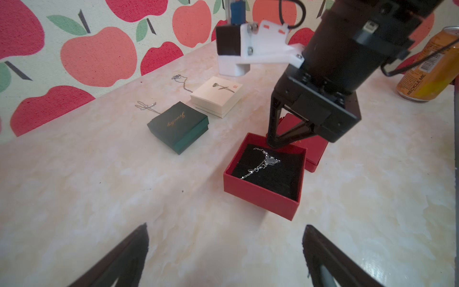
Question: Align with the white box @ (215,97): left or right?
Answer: That's left.

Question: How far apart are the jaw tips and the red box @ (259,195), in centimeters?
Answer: The fingertips are 7.7 centimeters from the red box @ (259,195).

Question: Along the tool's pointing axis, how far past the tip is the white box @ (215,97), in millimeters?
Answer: About 285 millimeters, forward only.

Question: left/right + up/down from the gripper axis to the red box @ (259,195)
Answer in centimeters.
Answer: To line the gripper up with the red box @ (259,195) in its own frame, it should move 3.3 centimeters to the right and 3.4 centimeters down.

